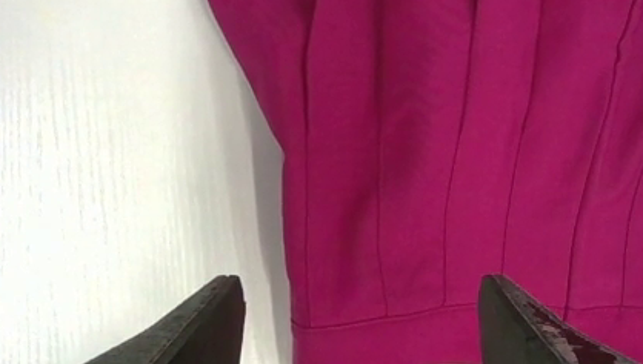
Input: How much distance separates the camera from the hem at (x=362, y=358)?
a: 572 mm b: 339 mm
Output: b
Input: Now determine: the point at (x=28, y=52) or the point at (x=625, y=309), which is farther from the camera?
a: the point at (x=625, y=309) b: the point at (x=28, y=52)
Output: a
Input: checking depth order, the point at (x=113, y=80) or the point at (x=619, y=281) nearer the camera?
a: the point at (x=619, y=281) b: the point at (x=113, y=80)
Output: b
